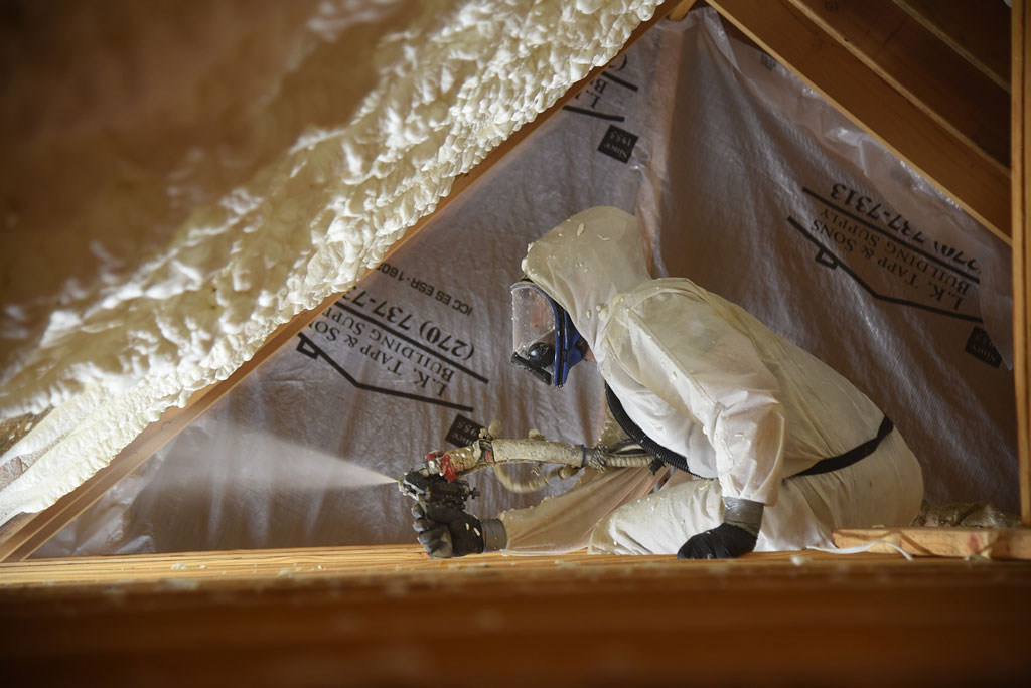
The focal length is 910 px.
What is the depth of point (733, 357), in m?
1.574
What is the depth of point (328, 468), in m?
2.668
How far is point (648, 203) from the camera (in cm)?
266.7
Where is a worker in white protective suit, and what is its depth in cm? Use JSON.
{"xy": [689, 418], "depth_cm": 178.1}
